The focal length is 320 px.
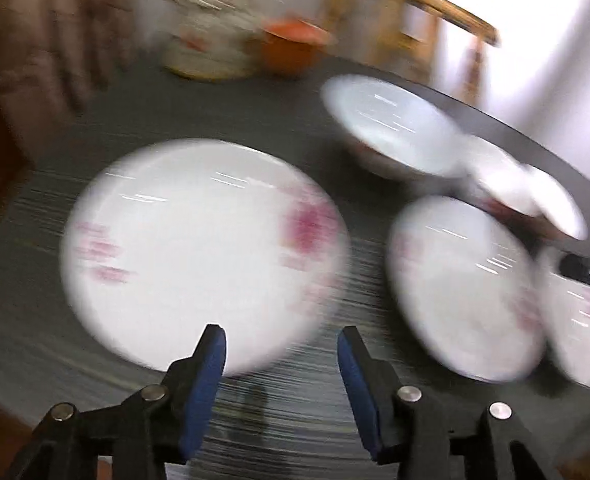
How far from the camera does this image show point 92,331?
171 millimetres

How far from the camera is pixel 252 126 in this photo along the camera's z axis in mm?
317

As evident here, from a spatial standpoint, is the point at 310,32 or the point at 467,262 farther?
the point at 310,32

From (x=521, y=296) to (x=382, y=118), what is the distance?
242 millimetres

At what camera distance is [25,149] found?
60.4cm

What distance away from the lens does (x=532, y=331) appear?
0.23 m

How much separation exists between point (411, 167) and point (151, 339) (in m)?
0.23

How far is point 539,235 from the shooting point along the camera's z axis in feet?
1.08

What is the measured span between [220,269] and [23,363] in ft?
0.54

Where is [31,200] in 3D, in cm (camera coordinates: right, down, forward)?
(-23.9, -3.8, 21.1)

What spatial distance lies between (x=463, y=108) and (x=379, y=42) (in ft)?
0.72

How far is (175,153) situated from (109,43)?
70.2 cm

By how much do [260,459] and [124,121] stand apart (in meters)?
0.34

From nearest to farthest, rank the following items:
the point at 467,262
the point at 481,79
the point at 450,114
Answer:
the point at 467,262
the point at 450,114
the point at 481,79

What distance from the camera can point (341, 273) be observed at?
238 millimetres

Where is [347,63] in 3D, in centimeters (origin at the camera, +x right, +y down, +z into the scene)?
(9.2, -29.8, 46.6)

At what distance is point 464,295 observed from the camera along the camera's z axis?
246 millimetres

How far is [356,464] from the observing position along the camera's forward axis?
0.528 feet

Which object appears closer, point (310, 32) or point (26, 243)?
point (26, 243)

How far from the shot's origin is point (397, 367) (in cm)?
20.5

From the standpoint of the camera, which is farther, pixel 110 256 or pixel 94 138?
pixel 94 138

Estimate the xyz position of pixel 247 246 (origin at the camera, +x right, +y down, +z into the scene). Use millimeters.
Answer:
(-34, 4, 225)

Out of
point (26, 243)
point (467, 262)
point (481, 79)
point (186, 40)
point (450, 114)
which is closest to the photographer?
point (26, 243)
